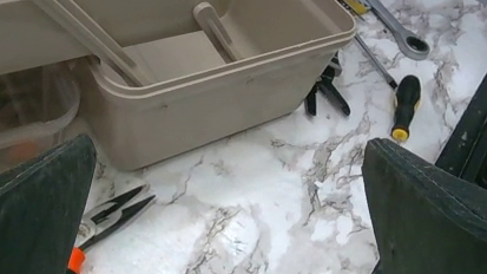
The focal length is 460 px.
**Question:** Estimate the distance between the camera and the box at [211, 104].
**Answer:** Around 12.9 in.

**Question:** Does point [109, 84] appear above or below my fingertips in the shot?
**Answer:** Above.

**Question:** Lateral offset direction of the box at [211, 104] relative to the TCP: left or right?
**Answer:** Left.

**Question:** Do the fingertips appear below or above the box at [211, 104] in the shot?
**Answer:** Below.

